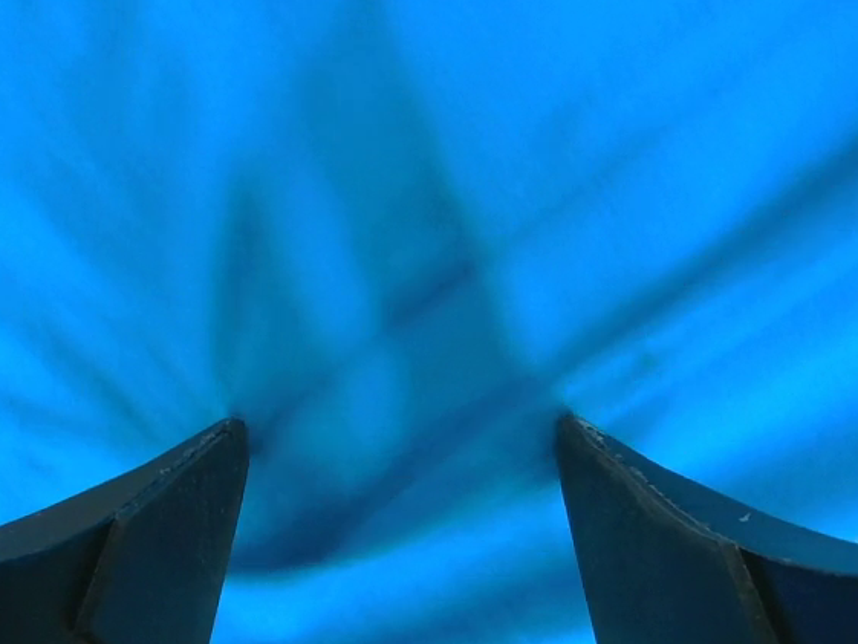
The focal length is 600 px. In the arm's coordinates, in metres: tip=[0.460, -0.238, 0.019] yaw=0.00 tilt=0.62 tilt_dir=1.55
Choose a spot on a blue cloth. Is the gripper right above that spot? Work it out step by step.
Blue cloth: at (384, 227)
Where the gripper would land: (401, 434)
Offset right in the picture ≈ -0.004 m
Offset up in the picture ≈ 0.051 m
Picture right, in the arm's axes = (cos(yaw), sin(yaw)) = (cos(0.00), sin(0.00)) = (1.000, 0.000)
Picture up, in the arm's axes = (-sin(yaw), cos(yaw)) = (0.000, 1.000)
Move = offset right * picture right + offset up * picture up = -0.004 * (1.000, 0.000) + 0.051 * (0.000, 1.000) = (-0.004, 0.051) m
Goal = tip + move = (0.460, -0.238) + (-0.004, 0.051) = (0.456, -0.187) m
Length of the move = sqrt((-0.004)^2 + 0.051^2) = 0.051 m
Lined up (within 0.02 m)? 0.051 >= 0.02, so no
